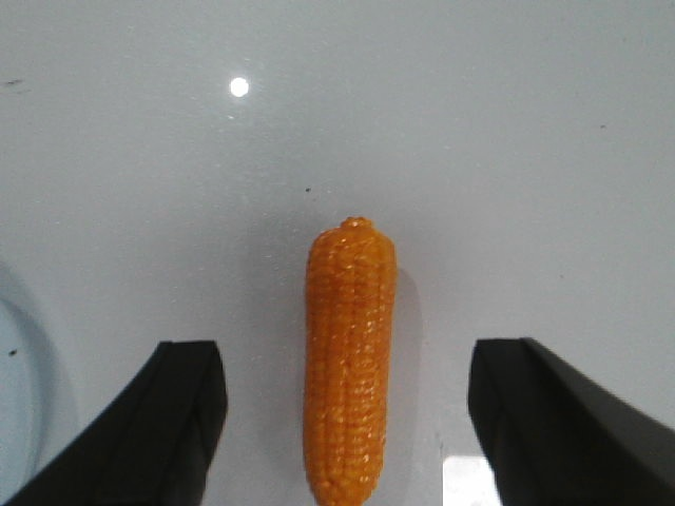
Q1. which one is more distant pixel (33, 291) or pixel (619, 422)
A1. Pixel (33, 291) is farther.

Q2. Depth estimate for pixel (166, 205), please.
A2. The depth is 29.8 centimetres.

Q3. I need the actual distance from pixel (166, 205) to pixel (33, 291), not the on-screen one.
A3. Roughly 8.9 centimetres in a straight line.

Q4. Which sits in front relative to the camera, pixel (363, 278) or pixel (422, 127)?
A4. Should be pixel (363, 278).

